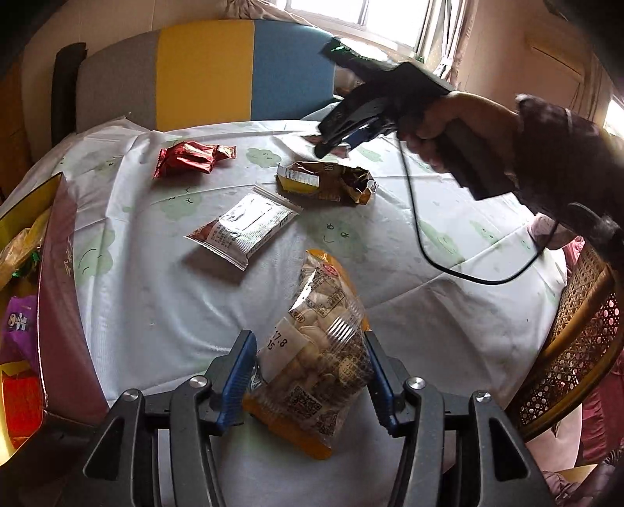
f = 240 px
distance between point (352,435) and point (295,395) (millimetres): 46
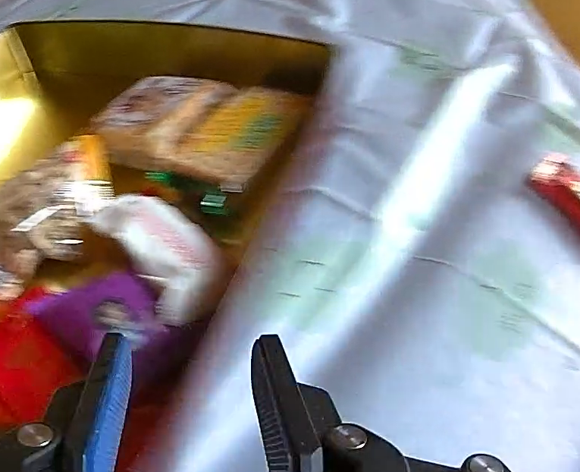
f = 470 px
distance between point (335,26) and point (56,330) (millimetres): 316
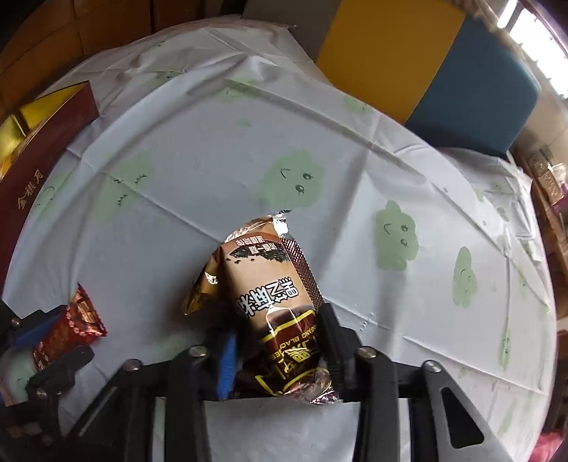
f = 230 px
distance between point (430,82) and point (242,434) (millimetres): 883
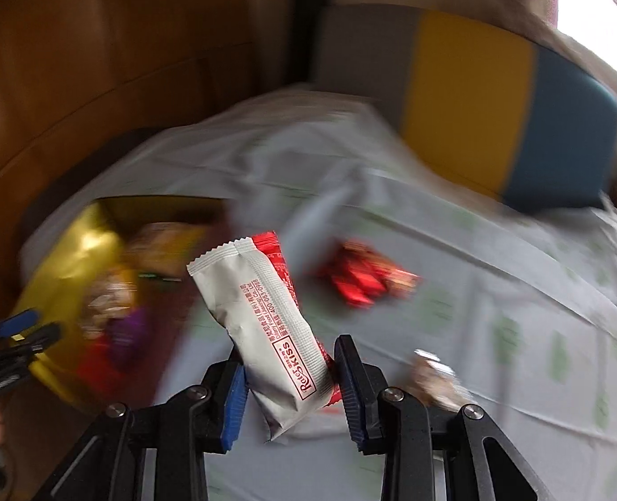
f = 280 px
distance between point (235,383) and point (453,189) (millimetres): 814
